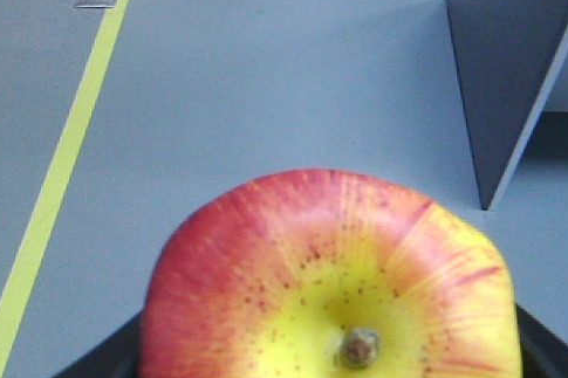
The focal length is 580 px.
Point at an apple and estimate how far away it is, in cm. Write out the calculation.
Location: (330, 337)
Edge pixels: (142, 330), (517, 330)
Size in the image = 517 - 142 = 375 px
True size ≈ 6.2 cm
Depth = focal length * true size / size in the image = 580 * 6.2 / 375 = 9.6 cm
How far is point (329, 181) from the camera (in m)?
0.104
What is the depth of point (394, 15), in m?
1.690
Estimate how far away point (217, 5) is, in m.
1.698
